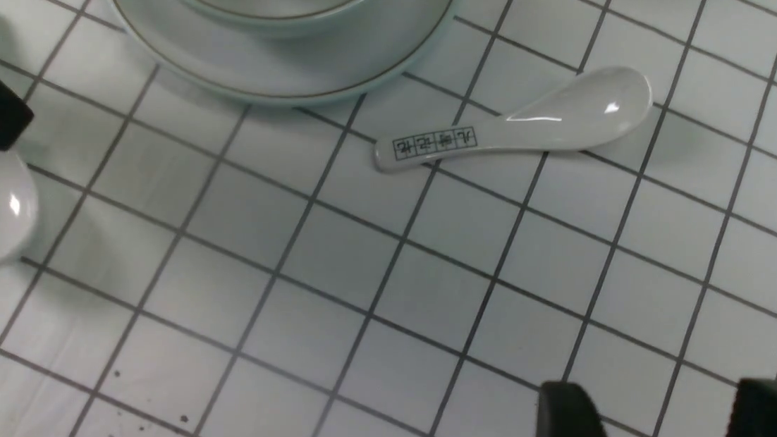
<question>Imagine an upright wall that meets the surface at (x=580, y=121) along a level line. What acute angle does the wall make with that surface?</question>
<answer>Approx. 63°.</answer>
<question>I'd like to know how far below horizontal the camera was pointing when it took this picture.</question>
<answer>Approx. 74°.</answer>
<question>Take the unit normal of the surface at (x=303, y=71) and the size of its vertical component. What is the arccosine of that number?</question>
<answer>Approx. 1°.</answer>
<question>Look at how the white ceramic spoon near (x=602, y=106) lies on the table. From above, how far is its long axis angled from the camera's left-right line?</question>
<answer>Approx. 7°.</answer>
